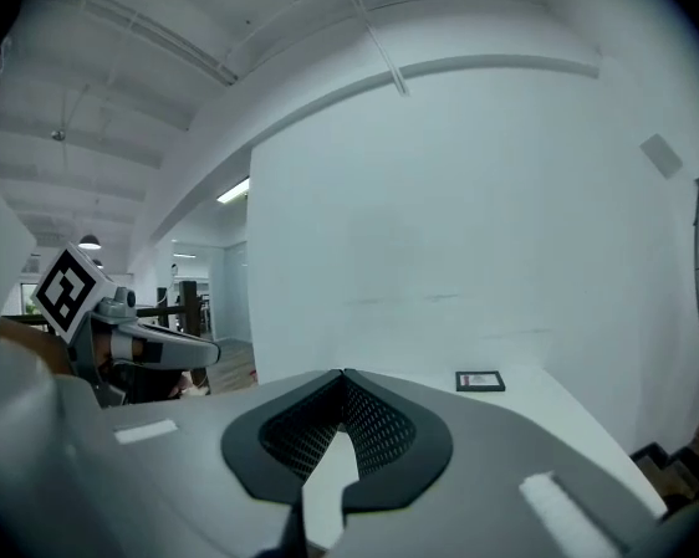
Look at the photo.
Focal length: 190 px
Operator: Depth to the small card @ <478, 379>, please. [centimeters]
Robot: I'd estimate 49.8 centimeters.
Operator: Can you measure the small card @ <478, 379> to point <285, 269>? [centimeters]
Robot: My estimate is 91.7 centimeters.
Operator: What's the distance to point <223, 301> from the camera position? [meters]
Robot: It's 4.037 meters away.
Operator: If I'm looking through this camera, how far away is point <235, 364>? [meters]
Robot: Depth: 2.504 meters.
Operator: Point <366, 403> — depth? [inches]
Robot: It's 3.2 inches away.
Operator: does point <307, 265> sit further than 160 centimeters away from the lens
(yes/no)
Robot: no
